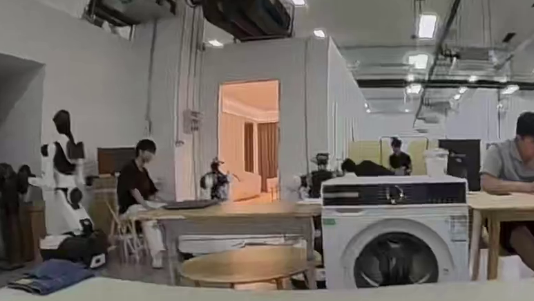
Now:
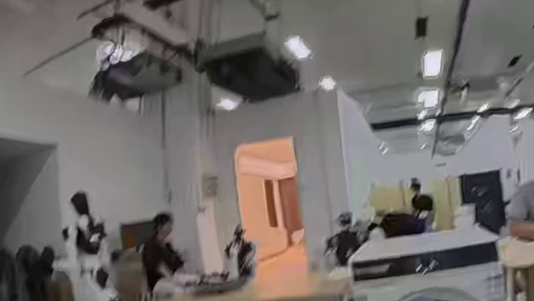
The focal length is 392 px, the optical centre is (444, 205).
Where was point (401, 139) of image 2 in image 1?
[386, 100]
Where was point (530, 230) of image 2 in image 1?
[501, 186]
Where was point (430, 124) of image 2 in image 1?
[417, 88]
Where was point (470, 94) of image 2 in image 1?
[460, 63]
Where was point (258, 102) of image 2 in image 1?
[249, 43]
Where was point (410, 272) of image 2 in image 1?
[379, 201]
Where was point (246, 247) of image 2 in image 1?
[221, 179]
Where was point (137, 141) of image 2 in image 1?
[123, 69]
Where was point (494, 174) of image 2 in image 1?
[474, 143]
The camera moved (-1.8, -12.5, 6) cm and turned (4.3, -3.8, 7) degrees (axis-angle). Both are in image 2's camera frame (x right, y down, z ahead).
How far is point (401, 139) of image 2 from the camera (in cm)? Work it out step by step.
Match in image 1: (386, 100)
Lens distortion: small
Corrected for the turn = (386, 100) rotated by (-4.3, 3.8, -7) degrees = (403, 138)
Shift in x = 403 - 401 = 2 px, too small to triangulate
Depth ≈ 914.4 cm
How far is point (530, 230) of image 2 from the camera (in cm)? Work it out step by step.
Match in image 1: (501, 186)
Lens distortion: small
Corrected for the turn = (501, 186) rotated by (-4.3, 3.8, -7) degrees = (527, 207)
Shift in y = 207 - 230 = -23 px
Pixels from centre = 207 - 205 = 2 px
Depth = (focal length * move down - pixels from centre * move ahead) / shift = (392 * (-12.5) - 2 * 6) / (-23) = (-4900 - 12) / (-23) = -4912 / (-23) = 213.6 cm
